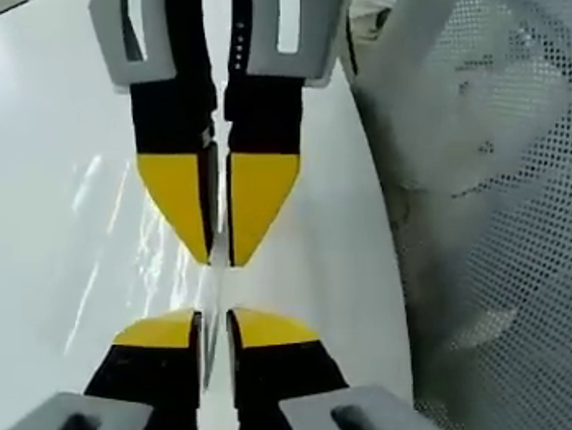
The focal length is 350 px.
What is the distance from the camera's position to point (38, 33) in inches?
17.65

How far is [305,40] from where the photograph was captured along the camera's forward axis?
96 millimetres

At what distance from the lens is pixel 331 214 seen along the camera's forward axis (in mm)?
237

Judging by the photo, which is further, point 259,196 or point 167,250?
point 167,250

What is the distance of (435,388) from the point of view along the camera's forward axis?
180 millimetres

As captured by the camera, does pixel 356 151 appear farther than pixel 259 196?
Yes

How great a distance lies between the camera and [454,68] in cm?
20.6

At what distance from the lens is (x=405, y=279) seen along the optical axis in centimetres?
22.4

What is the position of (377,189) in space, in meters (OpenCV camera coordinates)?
(0.066, -0.016, 0.243)

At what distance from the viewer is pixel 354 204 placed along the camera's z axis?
0.24 meters

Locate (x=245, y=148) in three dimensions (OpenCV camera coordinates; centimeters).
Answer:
(-1.3, -2.2, 11.2)

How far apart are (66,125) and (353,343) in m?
0.34

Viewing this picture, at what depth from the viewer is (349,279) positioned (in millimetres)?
214

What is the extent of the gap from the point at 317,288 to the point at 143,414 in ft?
0.53

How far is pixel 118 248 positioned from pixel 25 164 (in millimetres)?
168

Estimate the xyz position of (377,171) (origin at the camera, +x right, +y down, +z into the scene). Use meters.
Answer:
(0.073, -0.032, 0.269)

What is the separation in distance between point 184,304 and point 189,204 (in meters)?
0.11

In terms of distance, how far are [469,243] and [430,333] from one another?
2.31 inches

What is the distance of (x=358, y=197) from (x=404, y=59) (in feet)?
0.38

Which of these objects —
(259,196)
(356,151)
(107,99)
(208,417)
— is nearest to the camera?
(259,196)

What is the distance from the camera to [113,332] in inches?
7.90

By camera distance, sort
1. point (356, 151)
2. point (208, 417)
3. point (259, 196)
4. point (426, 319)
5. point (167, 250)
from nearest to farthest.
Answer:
1. point (259, 196)
2. point (208, 417)
3. point (426, 319)
4. point (167, 250)
5. point (356, 151)

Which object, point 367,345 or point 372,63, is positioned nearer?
point 367,345
